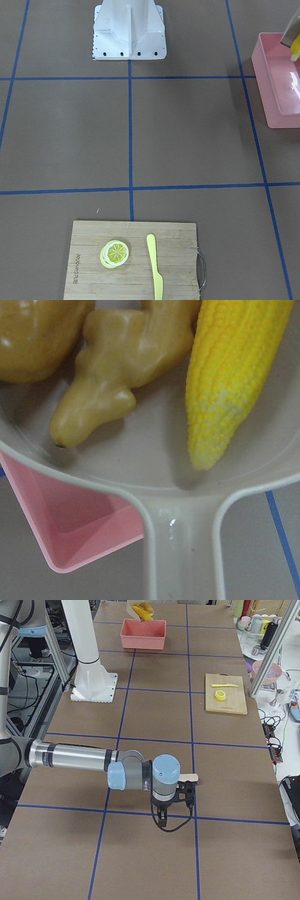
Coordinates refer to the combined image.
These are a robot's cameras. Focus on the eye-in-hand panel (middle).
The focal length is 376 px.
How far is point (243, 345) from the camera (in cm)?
17.5
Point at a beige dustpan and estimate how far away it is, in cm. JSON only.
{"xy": [186, 568], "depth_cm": 13.3}
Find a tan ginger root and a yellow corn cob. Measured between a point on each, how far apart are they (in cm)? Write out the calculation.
Tan ginger root: at (118, 366), depth ≈ 17.5 cm
Yellow corn cob: at (238, 366), depth ≈ 17.4 cm
Gap in the image plane ≈ 5.6 cm
Depth gap = 17.5 - 17.4 = 0.1 cm
Straight-line distance = √(gap in the image plane² + depth gap²) = √(5.6² + 0.1²) = 5.6 cm
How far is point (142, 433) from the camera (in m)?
0.20
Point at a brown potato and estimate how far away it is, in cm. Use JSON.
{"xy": [21, 326], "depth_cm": 16.0}
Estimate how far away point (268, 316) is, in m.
0.18
